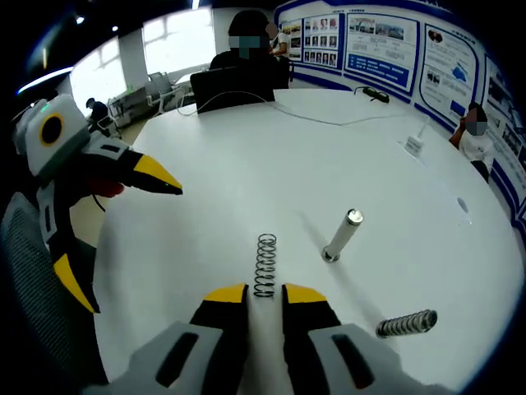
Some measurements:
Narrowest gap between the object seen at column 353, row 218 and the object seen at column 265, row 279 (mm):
40 millimetres
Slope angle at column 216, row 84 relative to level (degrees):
74 degrees
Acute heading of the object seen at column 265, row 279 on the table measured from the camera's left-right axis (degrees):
87 degrees
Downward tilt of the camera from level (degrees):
46 degrees
